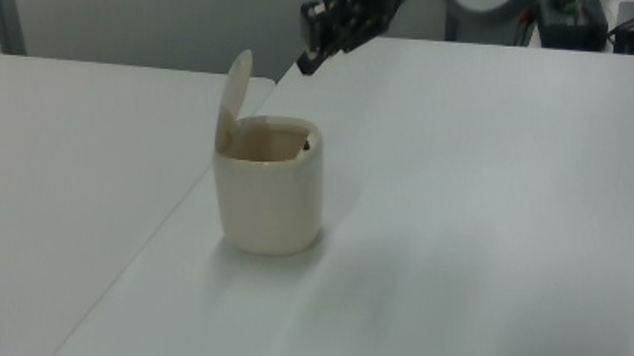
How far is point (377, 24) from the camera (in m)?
1.188
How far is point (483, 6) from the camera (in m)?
0.953
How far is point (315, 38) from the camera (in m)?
1.152
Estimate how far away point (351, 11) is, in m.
1.135
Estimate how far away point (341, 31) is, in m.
1.153
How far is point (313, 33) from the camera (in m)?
1.141
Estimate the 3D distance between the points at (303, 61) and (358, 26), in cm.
7.9
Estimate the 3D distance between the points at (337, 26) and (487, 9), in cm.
23.4
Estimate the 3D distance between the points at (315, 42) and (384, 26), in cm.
9.2
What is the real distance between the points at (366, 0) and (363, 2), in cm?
0.4
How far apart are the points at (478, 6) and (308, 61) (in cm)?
28.4
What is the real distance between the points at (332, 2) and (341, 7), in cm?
1.2
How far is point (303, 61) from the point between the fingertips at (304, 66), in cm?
1.6
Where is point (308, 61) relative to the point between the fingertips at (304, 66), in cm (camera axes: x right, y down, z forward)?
0.3, -0.1, -2.3
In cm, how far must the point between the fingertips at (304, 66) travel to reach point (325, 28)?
6.5
